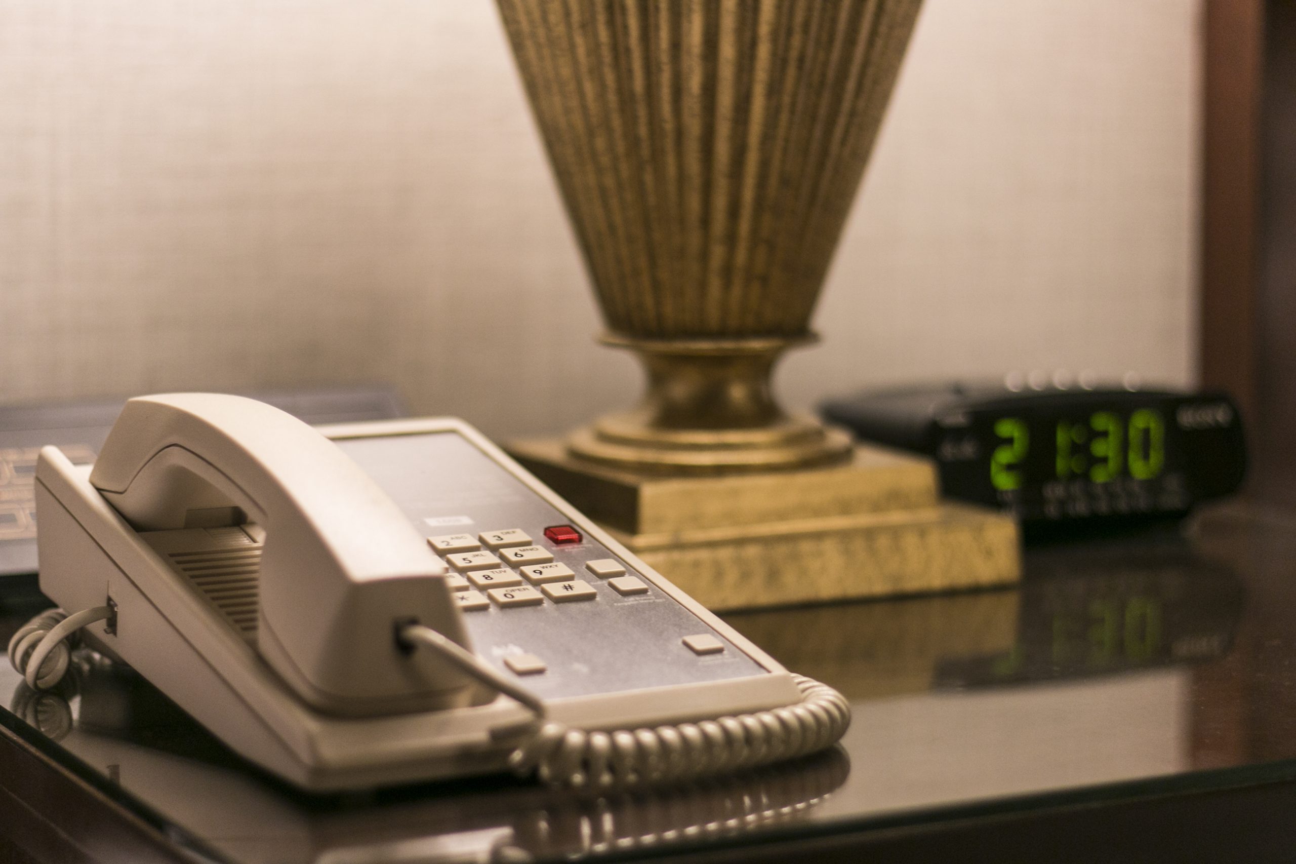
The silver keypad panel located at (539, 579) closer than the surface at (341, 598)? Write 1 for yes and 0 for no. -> 0
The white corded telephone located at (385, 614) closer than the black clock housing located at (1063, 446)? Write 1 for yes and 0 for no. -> 1
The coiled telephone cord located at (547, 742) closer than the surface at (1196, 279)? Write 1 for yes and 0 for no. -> 1
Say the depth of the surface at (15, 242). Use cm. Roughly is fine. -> Roughly 85 cm
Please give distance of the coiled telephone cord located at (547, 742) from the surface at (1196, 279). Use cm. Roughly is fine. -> Roughly 74 cm
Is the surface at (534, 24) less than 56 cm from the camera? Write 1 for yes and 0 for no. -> 0
